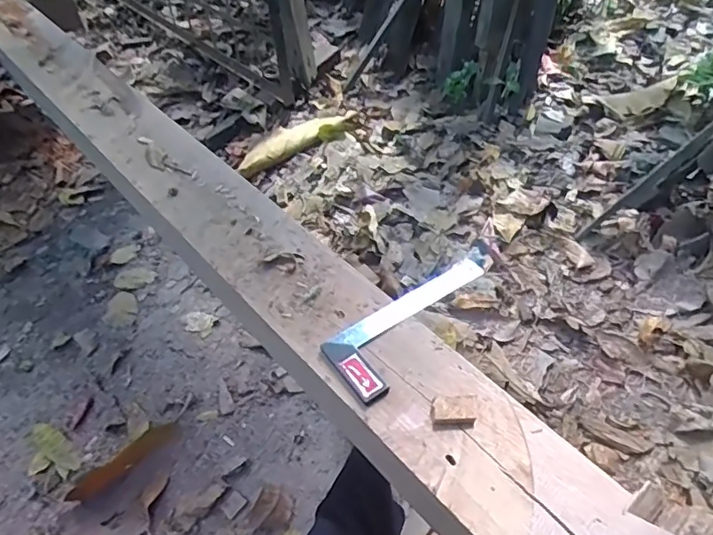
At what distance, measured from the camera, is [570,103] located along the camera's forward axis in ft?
5.530

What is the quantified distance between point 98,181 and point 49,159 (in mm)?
221

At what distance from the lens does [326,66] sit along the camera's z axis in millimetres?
1910

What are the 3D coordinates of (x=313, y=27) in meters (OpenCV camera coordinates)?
(-0.166, -0.934, 2.085)

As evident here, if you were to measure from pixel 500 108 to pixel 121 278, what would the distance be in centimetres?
124.0

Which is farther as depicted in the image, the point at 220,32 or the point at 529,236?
the point at 220,32

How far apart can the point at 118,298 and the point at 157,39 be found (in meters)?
1.224

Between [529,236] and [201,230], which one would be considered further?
[529,236]

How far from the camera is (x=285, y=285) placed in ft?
2.892

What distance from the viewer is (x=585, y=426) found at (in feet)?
3.439

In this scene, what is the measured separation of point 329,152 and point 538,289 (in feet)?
2.508

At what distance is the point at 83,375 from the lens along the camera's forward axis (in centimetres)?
130.2

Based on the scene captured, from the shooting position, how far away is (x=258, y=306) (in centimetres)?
85.2

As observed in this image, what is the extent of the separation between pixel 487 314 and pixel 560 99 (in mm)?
883

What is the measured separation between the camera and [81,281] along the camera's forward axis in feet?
4.874

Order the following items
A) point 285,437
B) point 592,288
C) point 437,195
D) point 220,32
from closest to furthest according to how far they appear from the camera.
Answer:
point 285,437 < point 592,288 < point 437,195 < point 220,32

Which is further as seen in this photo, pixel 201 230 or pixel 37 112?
pixel 37 112

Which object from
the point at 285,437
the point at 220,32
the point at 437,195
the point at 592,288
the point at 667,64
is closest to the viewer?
the point at 285,437

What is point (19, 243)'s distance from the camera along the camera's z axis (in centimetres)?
161.0

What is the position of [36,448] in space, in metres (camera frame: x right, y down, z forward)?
(-0.665, 0.379, 1.165)

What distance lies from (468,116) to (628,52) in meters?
0.683

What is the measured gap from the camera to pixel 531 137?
5.274ft

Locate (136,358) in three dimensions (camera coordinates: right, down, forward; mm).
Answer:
(-519, 216, 1306)
